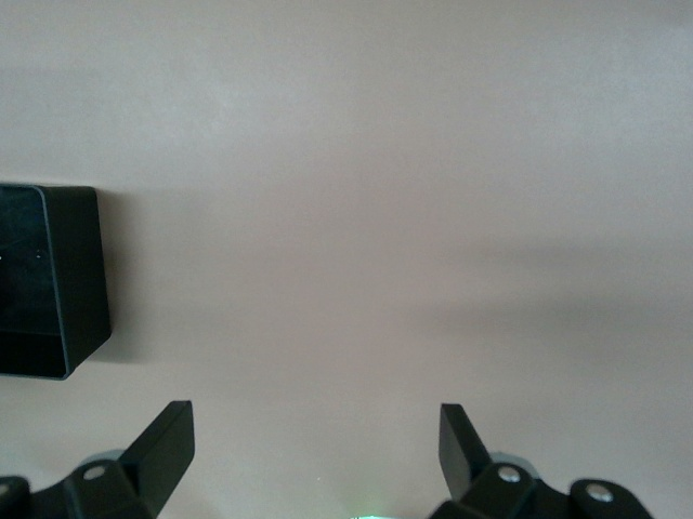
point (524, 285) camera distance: 21.6 inches
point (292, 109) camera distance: 20.2 inches
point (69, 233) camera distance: 19.5 inches
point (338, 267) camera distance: 22.0 inches
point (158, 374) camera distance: 24.4 inches
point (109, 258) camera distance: 22.8 inches
